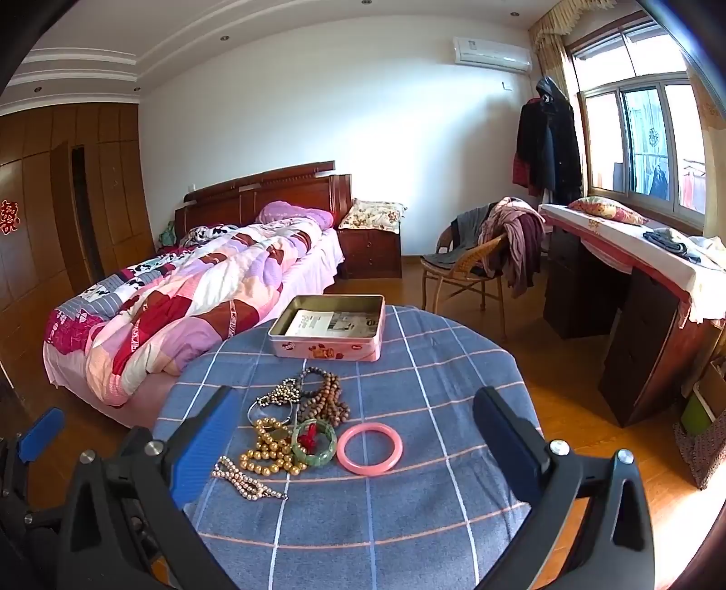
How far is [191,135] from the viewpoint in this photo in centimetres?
233.6

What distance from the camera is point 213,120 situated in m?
2.251

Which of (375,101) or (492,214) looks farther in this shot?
(375,101)

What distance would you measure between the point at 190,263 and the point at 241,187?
1.635 m

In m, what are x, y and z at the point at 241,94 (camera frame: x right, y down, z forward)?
(-1.201, -2.289, 2.104)

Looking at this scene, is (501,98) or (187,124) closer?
(501,98)

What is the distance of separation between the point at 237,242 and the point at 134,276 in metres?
0.818

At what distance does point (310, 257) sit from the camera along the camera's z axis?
1715 mm

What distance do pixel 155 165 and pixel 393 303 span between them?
338.0 centimetres

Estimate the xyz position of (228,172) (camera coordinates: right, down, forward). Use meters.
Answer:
(-1.362, -1.479, 2.515)

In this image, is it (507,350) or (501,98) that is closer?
(507,350)

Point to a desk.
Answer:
(635, 291)

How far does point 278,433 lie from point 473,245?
1.473m

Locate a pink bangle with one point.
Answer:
(370,448)

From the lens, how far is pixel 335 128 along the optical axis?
2.231 meters

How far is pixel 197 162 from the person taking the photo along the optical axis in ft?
8.144

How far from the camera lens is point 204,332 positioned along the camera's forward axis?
2.387 feet

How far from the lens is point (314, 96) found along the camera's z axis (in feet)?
6.867

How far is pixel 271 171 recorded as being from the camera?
2401mm
